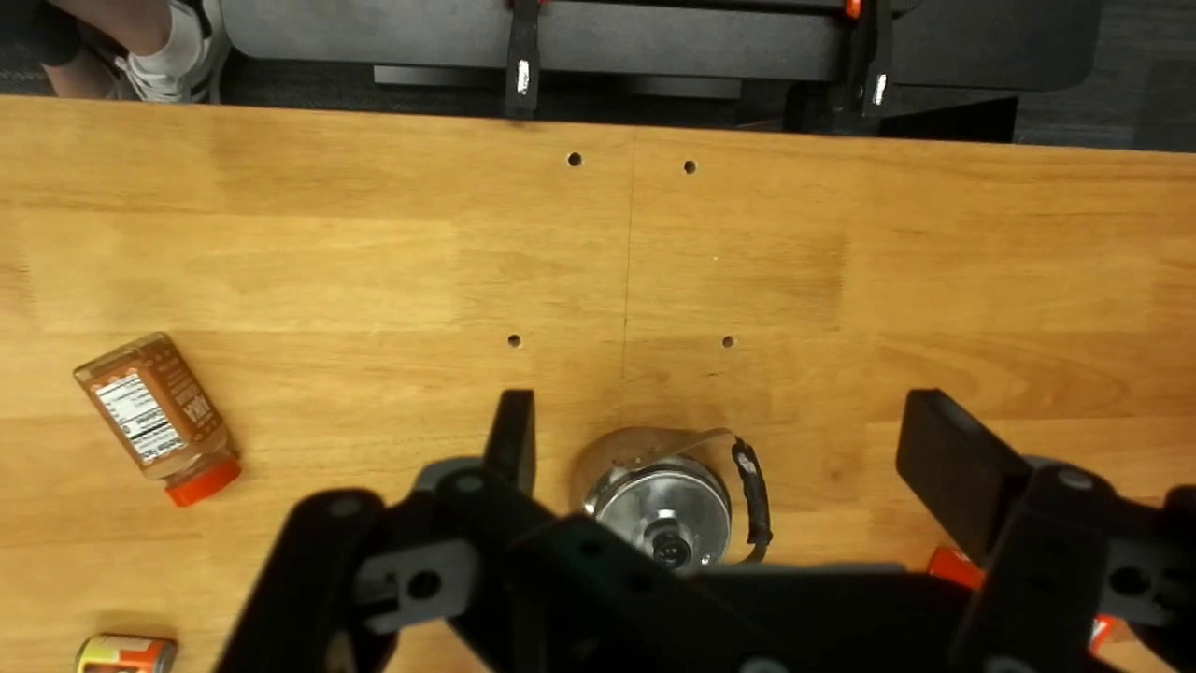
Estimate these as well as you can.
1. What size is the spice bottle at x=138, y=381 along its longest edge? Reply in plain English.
Approximately 111 mm.
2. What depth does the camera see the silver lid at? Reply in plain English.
It's 446 mm away.
